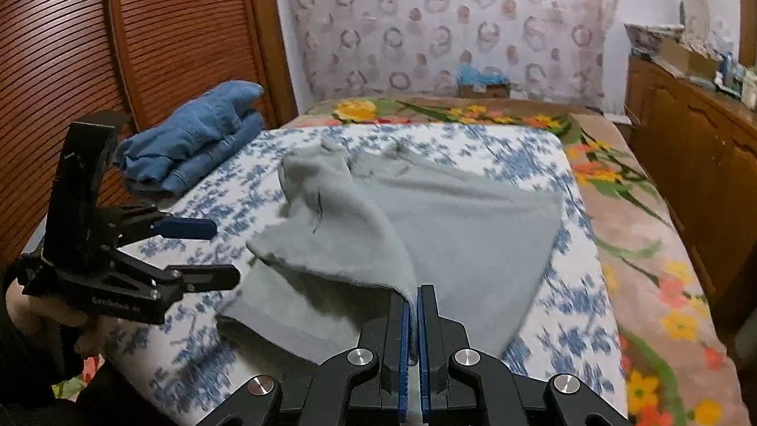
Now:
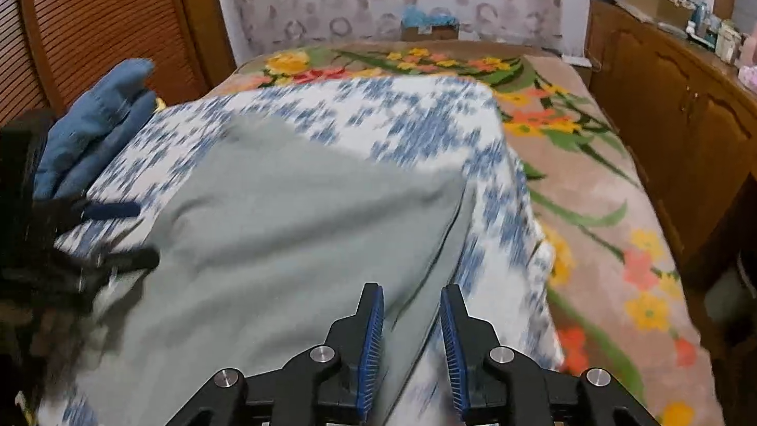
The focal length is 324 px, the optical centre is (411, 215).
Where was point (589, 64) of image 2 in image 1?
[629, 121]
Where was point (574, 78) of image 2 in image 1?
[615, 135]
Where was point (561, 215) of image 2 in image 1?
[606, 248]
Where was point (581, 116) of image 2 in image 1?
[621, 168]
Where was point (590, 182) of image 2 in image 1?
[630, 222]
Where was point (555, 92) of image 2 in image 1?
[599, 147]
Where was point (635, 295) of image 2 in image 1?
[668, 311]
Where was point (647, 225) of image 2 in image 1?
[678, 257]
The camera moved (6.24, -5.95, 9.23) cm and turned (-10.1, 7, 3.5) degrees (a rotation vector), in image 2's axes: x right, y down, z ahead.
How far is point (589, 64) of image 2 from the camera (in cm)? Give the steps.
Same point in image 1: (629, 121)
Lens distortion: too large to triangulate
Depth ≈ 157.4 cm
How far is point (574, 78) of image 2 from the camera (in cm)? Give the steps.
Same point in image 1: (615, 135)
Lens distortion: too large to triangulate
Depth ≈ 98.1 cm
